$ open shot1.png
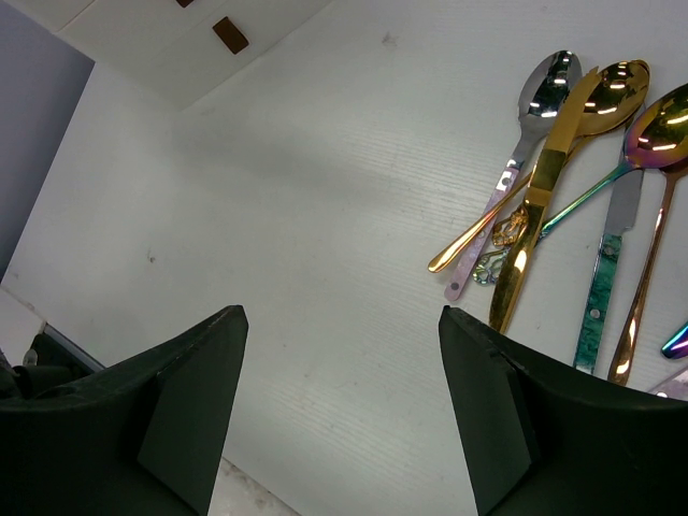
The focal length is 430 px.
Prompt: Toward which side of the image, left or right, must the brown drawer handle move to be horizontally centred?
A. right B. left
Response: A

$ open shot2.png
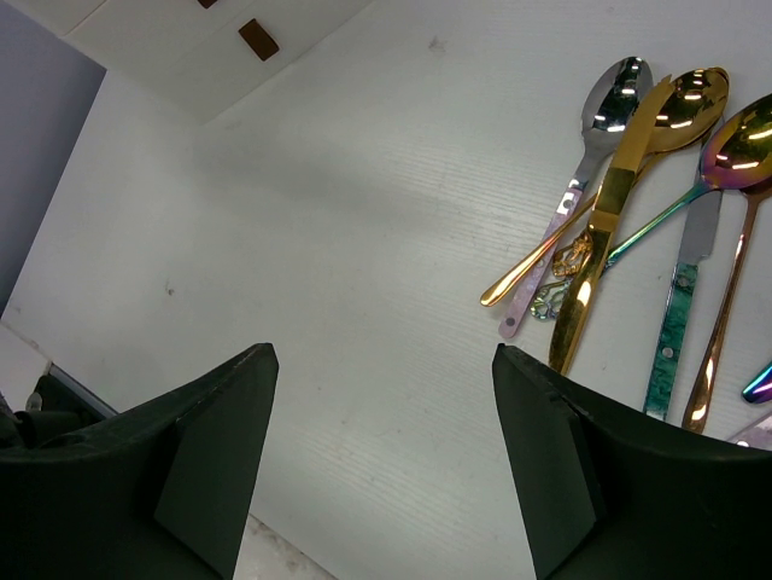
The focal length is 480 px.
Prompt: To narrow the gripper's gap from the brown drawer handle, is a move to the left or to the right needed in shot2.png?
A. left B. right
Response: A

